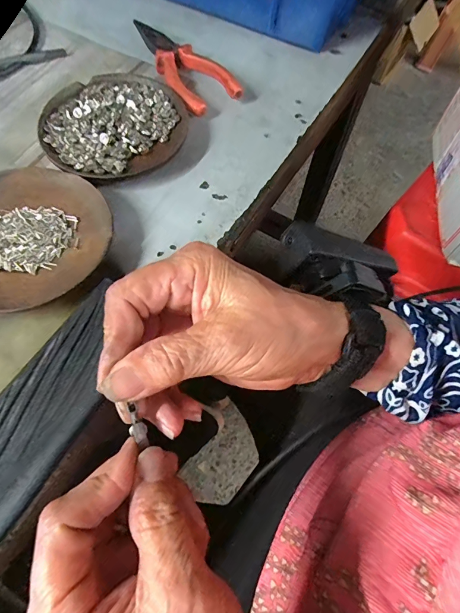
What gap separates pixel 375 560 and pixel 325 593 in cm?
4.0

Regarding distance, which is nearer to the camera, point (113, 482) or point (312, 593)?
point (113, 482)

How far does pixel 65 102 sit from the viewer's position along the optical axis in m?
0.305

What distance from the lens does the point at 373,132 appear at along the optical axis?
128.9cm

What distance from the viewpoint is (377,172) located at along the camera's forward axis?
1.258 m

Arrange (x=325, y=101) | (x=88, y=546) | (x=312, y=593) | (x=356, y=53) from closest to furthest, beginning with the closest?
1. (x=88, y=546)
2. (x=312, y=593)
3. (x=325, y=101)
4. (x=356, y=53)

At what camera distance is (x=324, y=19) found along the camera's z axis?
343 mm

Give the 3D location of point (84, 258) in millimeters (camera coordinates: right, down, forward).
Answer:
(-96, -32, 244)

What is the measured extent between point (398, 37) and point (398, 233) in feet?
3.946

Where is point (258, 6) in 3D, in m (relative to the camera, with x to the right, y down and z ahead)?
(0.028, -0.289, 0.357)

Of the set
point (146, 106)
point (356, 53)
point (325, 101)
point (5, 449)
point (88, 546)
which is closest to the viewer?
point (88, 546)

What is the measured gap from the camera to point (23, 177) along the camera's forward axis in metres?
0.270

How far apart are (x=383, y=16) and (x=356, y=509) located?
1.611ft

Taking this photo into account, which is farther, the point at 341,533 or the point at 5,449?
the point at 341,533

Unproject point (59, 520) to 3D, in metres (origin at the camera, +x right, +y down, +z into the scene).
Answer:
(-0.063, 0.078, 0.136)

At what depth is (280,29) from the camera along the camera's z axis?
1.206 feet

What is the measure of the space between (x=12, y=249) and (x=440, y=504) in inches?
11.19

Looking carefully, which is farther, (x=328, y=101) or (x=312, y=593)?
(x=328, y=101)

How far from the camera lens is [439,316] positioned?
0.750ft

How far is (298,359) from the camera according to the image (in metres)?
0.173

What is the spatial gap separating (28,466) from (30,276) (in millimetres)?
115

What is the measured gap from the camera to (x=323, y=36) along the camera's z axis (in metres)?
0.360

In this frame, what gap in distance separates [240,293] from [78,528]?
112 mm
